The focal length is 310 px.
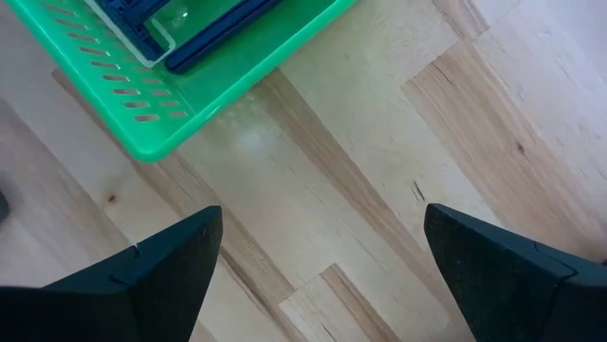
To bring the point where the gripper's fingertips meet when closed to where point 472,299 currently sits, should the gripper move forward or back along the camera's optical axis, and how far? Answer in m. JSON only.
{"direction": "back", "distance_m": 0.025}

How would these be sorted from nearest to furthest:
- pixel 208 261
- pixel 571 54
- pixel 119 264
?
pixel 119 264 → pixel 208 261 → pixel 571 54

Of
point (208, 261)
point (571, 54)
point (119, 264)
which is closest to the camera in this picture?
point (119, 264)

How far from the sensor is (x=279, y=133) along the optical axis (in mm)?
173

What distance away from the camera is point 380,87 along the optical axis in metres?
0.17

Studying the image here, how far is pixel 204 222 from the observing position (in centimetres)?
9.0

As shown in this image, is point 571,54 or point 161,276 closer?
point 161,276

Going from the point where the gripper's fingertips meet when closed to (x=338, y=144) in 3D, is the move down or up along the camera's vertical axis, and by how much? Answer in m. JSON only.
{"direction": "up", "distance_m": 0.033}

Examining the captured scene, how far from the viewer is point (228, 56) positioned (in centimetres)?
16.5

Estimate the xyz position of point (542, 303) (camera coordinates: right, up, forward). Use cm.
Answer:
(4.9, -2.7, 6.3)

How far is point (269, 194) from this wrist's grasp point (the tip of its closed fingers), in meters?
0.07

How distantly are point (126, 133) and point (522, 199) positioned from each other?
0.20 m

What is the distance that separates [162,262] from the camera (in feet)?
0.22

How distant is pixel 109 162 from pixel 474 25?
21.6 cm

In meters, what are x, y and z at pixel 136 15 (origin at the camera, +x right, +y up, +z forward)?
(-0.079, 0.074, 0.145)

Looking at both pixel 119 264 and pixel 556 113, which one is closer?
pixel 119 264

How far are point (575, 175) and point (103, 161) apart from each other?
0.27 metres

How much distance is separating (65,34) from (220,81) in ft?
0.22

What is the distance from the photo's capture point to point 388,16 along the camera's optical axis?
16.3 cm

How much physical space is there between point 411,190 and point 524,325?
11.2 centimetres

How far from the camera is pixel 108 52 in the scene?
138mm

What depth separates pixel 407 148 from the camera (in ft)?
0.57

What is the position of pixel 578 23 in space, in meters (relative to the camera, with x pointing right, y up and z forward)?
(0.145, 0.078, 0.162)

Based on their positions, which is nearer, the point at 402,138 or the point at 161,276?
the point at 161,276

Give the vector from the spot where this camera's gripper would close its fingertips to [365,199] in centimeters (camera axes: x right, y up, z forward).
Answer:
(2.5, 0.3, 6.8)

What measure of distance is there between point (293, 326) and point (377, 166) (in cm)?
10.9

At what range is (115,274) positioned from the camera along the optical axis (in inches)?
2.42
